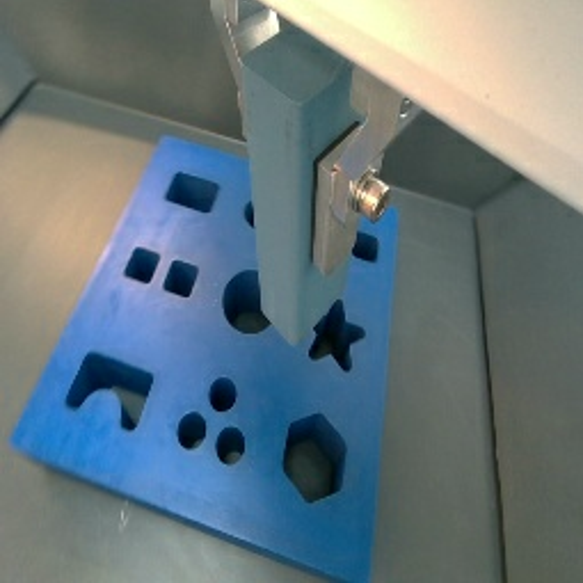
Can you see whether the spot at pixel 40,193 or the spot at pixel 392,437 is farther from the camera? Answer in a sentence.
The more distant is the spot at pixel 40,193.
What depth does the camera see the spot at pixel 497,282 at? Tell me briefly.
Around 13.6 inches.
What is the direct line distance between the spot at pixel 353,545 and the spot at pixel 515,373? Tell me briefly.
Looks like 7.3 inches.
